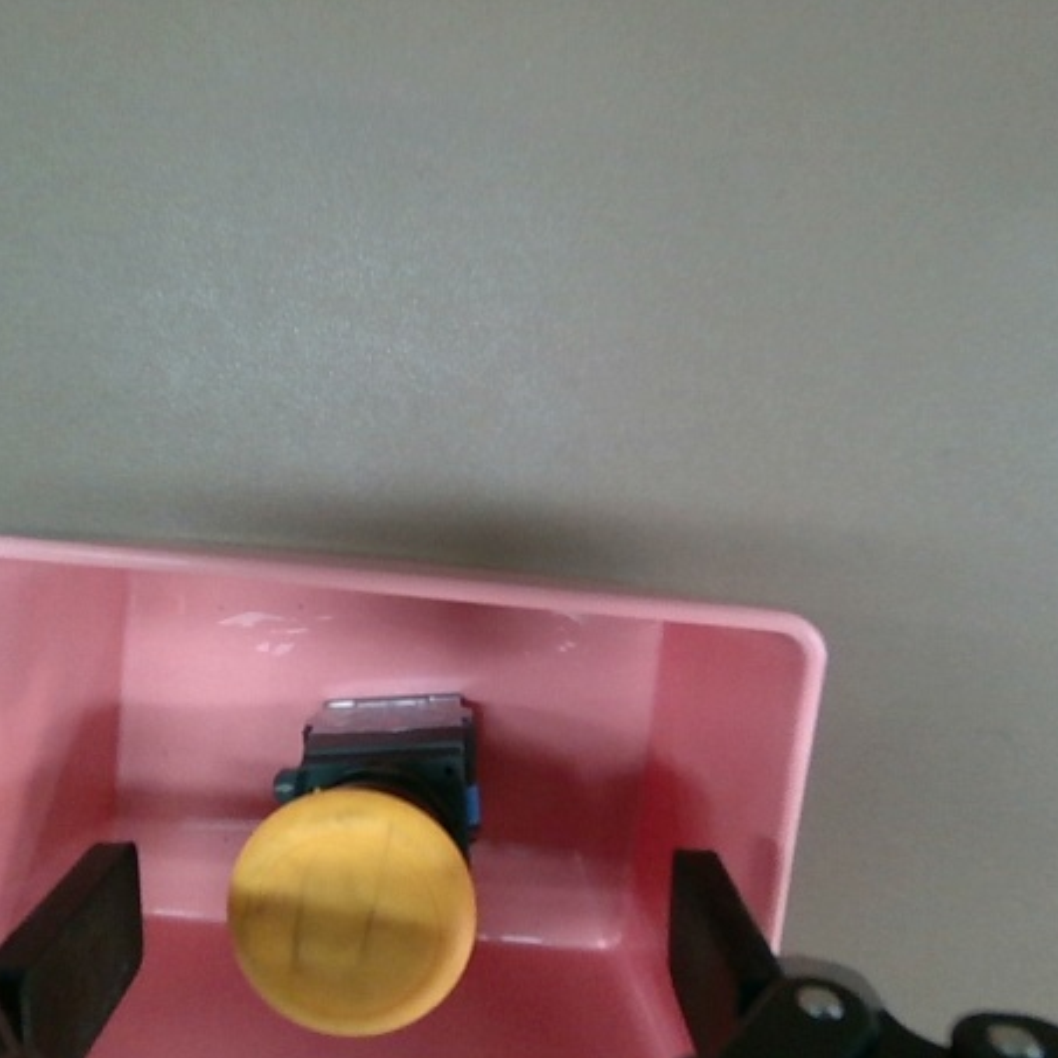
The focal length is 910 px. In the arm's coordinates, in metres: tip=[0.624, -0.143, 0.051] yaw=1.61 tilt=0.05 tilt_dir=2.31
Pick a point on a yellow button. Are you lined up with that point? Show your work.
Yellow button: pixel (353, 912)
Going straight down, the gripper lands at: (413, 872)
Gap right in the picture: about -0.008 m
Gap up in the picture: about 0.006 m (measured in the arm's xy plane; from this camera angle, the point appears below the landing spot)
Picture right, in the arm's axes = (cos(yaw), sin(yaw)) = (cos(1.61), sin(1.61)) = (-0.039, 0.999)
Picture up, in the arm's axes = (-sin(yaw), cos(yaw)) = (-0.999, -0.039)
Move = gap right * picture right + gap up * picture up = -0.008 * (-0.039, 0.999) + 0.006 * (-0.999, -0.039) = (-0.006, -0.008) m
New position = tip + move = (0.624, -0.143) + (-0.006, -0.008) = (0.618, -0.151) m
Distance to move = sqrt((-0.006)^2 + (-0.008)^2) = 0.010 m
Lined up (within 0.02 m)? 0.010 < 0.02, so yes
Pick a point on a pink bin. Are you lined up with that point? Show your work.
Pink bin: pixel (26, 683)
Going straight down, the gripper lands at: (413, 872)
Gap right in the picture: about -0.071 m
Gap up in the picture: about 0.035 m
Picture right, in the arm's axes = (cos(yaw), sin(yaw)) = (cos(1.61), sin(1.61)) = (-0.039, 0.999)
Picture up, in the arm's axes = (-sin(yaw), cos(yaw)) = (-0.999, -0.039)
Move = gap right * picture right + gap up * picture up = -0.071 * (-0.039, 0.999) + 0.035 * (-0.999, -0.039) = (-0.032, -0.072) m
New position = tip + move = (0.624, -0.143) + (-0.032, -0.072) = (0.592, -0.215) m
Distance to move = sqrt((-0.032)^2 + (-0.072)^2) = 0.079 m
Lined up (within 0.02 m)? 0.079 >= 0.02, so no
